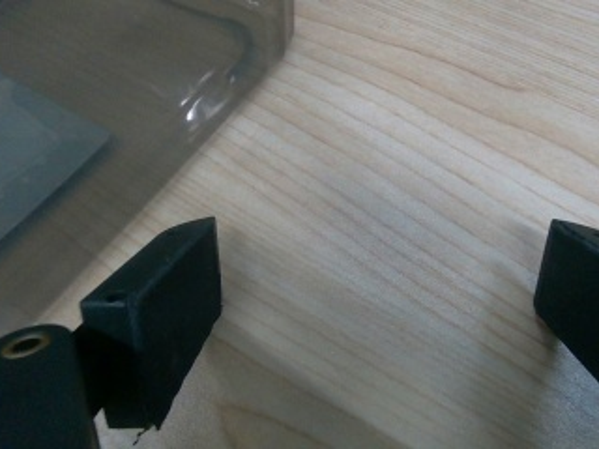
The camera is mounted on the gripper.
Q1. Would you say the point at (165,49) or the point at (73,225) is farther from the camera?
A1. The point at (165,49)

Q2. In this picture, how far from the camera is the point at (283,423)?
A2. Around 3.5 inches

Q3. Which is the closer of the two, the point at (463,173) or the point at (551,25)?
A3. The point at (463,173)

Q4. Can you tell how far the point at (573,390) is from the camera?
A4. Around 3.4 inches

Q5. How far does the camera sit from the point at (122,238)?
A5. Around 4.5 inches

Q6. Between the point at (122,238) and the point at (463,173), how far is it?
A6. Around 3.8 inches

